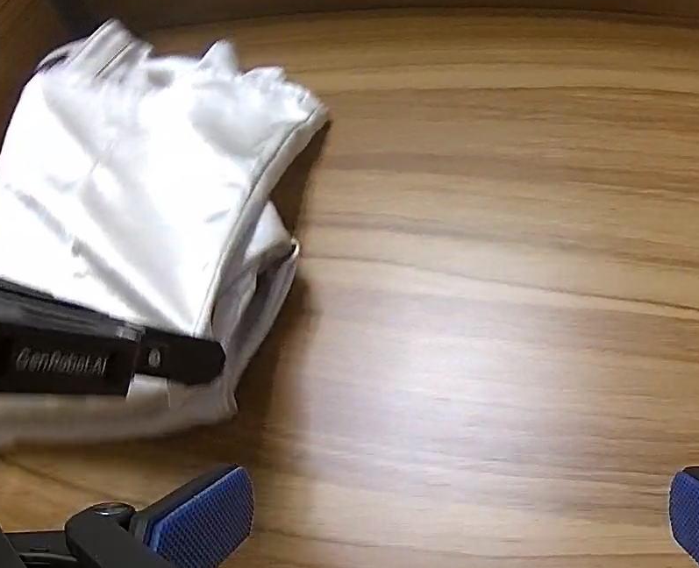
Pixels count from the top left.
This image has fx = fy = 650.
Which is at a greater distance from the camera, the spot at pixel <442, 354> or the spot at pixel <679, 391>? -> spot at pixel <442, 354>
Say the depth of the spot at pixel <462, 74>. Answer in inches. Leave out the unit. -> 16.6
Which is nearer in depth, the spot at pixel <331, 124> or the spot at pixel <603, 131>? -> spot at pixel <603, 131>
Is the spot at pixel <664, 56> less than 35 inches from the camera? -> yes
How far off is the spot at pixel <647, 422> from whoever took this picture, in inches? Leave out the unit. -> 10.5
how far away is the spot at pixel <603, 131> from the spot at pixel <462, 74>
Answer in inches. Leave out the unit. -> 4.2
